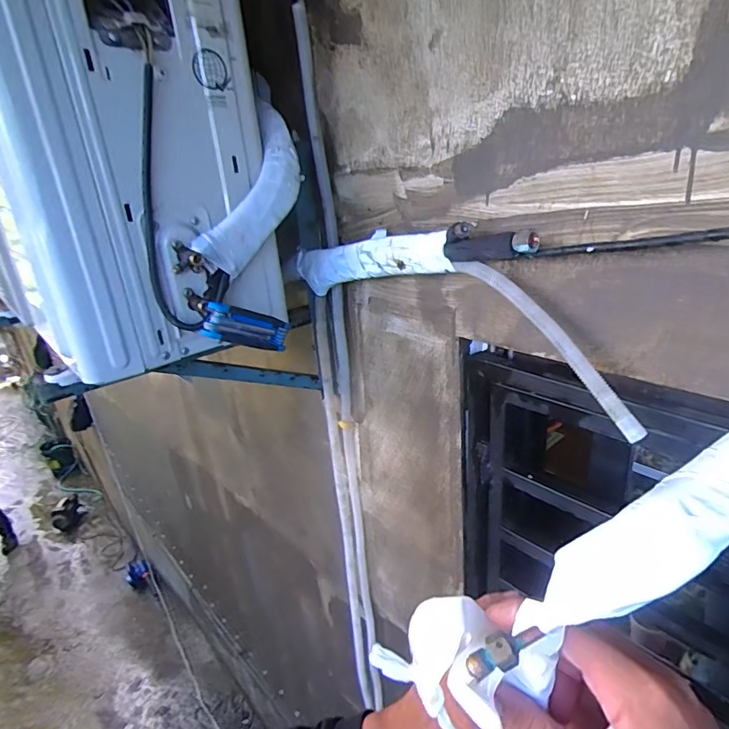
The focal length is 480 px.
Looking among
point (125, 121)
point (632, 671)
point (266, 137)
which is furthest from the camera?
point (266, 137)

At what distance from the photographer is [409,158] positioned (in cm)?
64.5

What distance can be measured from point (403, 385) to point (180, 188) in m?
0.45

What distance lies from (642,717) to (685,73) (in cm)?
46.4

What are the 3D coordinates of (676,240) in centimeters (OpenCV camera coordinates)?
(26.9, -10.7, 41.5)

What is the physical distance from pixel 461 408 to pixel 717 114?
1.497 ft

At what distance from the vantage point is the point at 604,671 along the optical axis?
0.766 ft

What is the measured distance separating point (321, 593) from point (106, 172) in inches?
49.85

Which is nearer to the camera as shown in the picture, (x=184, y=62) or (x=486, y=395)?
(x=184, y=62)

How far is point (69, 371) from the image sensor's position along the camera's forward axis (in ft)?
2.08

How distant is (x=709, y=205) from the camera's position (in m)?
0.42

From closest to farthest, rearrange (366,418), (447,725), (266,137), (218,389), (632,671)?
(632,671)
(447,725)
(266,137)
(366,418)
(218,389)

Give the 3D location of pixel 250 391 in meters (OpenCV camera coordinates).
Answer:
(-0.304, 0.073, 1.285)

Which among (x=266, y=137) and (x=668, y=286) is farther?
(x=266, y=137)

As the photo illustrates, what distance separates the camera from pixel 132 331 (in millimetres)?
583

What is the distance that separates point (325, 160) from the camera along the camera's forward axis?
72.1 centimetres

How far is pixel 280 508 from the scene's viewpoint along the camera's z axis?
4.824ft

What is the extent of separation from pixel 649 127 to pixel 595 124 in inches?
1.96

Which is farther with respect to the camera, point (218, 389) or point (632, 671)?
point (218, 389)

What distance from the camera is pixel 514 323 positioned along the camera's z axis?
60.3 centimetres

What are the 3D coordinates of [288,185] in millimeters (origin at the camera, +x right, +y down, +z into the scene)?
(-102, -238, 638)

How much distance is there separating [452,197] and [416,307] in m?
0.17

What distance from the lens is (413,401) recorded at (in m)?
0.81
